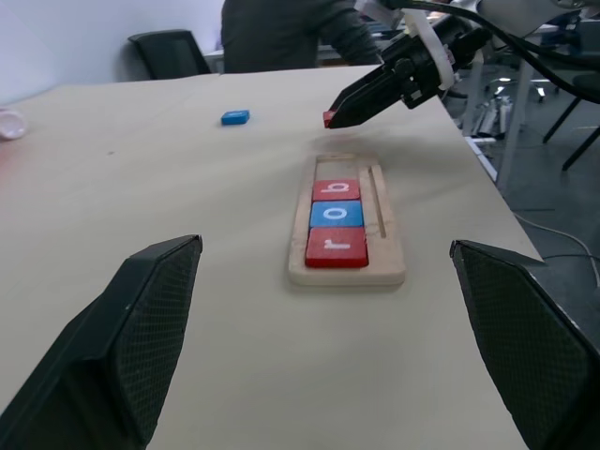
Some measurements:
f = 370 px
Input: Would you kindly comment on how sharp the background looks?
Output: The background looks somewhat soft and lacking in fine detail.
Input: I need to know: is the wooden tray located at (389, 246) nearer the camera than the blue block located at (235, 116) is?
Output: yes
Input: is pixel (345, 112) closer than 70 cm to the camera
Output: yes
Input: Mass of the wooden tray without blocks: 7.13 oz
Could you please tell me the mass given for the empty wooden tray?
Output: 7.13 oz
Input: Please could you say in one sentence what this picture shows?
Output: It shows a robot workspace where a gripper holds a small red item near a wooden tray of coloured blocks on a table.
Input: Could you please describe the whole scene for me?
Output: A light-coloured table holds a small wooden tray with red and blue blocks in it, and another blue block lies farther back. A black robotic gripper reaches in from the upper right holding something small and red, while two dark gripper fingers frame the view in the foreground. Behind the table are a black chair and part of a person in dark clothing.
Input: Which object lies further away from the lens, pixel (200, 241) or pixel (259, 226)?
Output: pixel (259, 226)
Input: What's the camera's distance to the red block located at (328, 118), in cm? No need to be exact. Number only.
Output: 35
